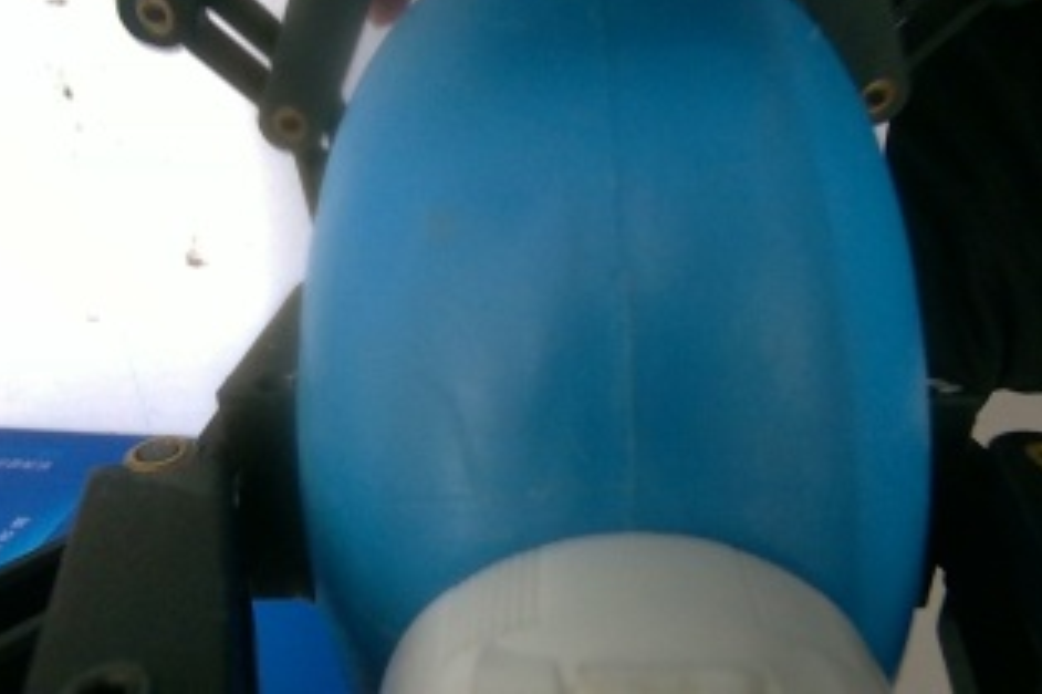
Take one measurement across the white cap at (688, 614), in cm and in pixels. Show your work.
True size ≈ 3.5 cm
Edges: (419, 614), (841, 614)
Size in pixels = 841 - 419 = 422 px
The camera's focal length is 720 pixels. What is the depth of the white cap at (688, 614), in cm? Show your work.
Depth = focal length × true size / size in pixels = 720 × 3.5 / 422 = 6.0 cm
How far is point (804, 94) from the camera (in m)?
0.07
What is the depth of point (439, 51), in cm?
7.4
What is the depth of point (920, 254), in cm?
35.0
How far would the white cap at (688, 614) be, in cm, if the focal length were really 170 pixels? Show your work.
Depth = focal length × true size / size in pixels = 170 × 3.5 / 422 = 1.4 cm
